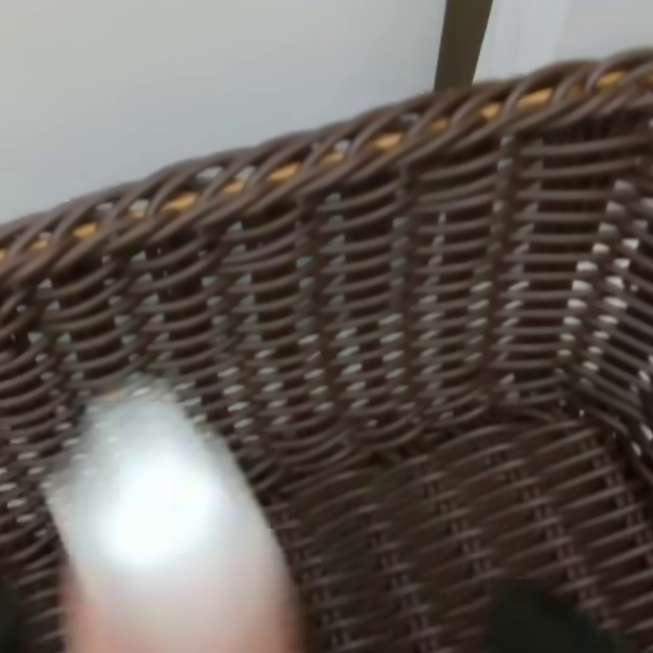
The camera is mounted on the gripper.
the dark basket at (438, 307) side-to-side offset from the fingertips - Right: 50 mm.
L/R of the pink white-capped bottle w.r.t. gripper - Left.
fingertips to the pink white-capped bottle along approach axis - 54 mm.
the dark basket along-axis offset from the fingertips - 125 mm.
